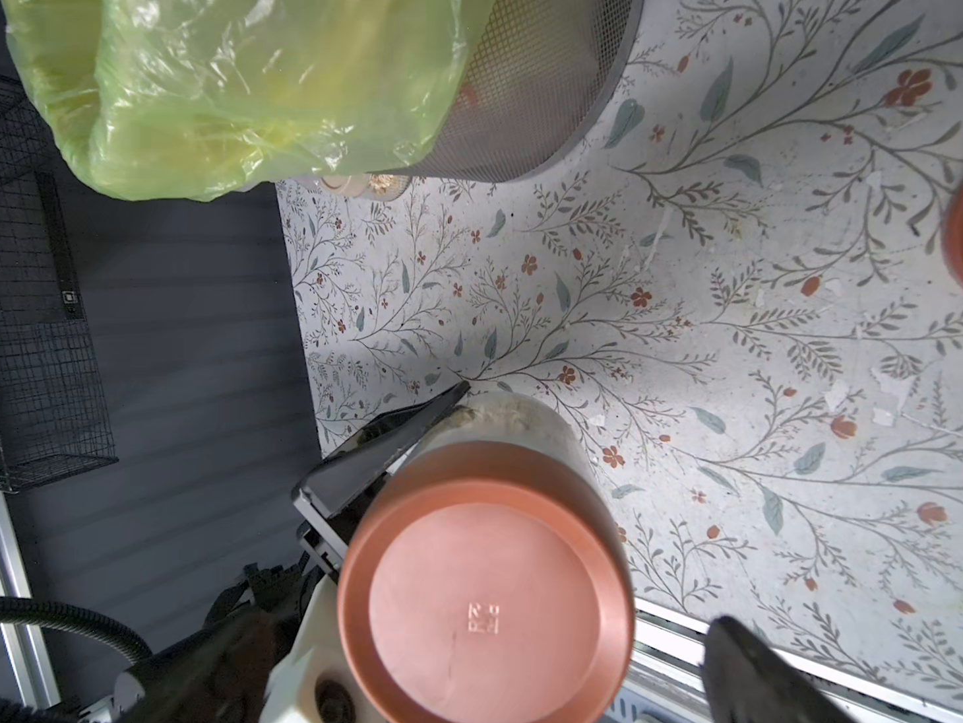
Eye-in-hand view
Moving straight along its axis, the tool tip reaches the level of the terracotta lid seen at [485, 595] after 1.8 cm.
The horizontal offset in the image from the tool tip to the terracotta lid seen at [485, 595] is 0.2 cm left.
